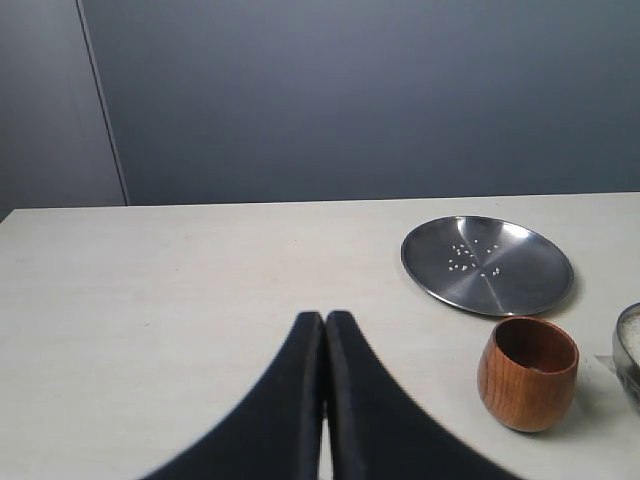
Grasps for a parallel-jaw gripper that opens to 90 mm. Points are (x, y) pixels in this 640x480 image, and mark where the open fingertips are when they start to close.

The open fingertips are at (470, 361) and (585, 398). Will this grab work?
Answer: Yes

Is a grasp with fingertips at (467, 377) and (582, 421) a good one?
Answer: No

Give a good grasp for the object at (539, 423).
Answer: [[472, 350], [587, 392]]

